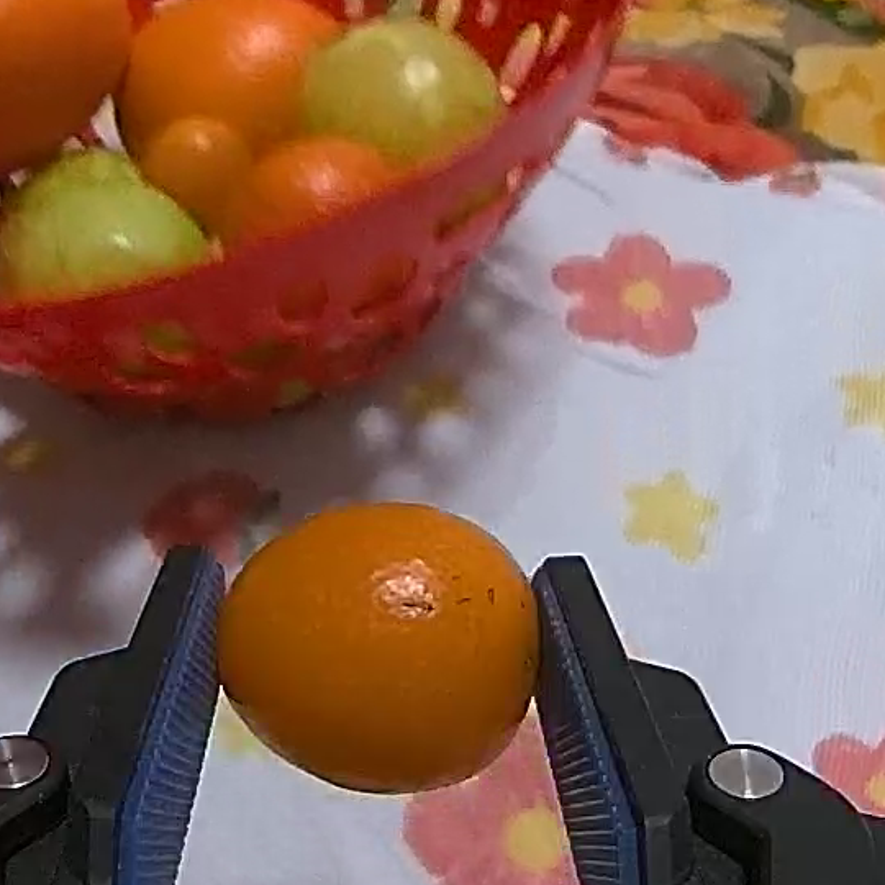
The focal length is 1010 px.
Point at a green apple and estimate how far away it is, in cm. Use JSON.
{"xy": [413, 89], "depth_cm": 24.8}
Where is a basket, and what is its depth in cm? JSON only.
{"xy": [249, 333], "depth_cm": 20.1}
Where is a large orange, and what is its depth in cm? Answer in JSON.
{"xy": [377, 636], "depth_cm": 10.1}
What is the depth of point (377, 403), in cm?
28.1
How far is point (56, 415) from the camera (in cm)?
29.3
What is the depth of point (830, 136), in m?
0.824
